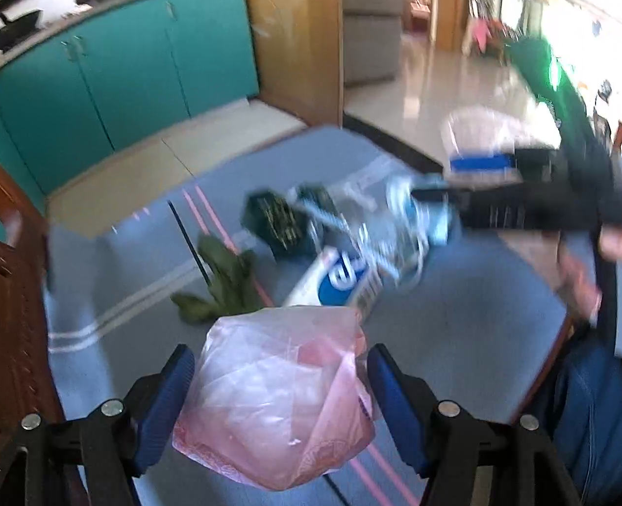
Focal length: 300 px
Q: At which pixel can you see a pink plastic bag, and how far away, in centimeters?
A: <277, 398>, 8.8 cm
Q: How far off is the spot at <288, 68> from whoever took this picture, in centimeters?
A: 123.1 cm
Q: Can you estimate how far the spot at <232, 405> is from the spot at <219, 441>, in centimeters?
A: 1.4 cm
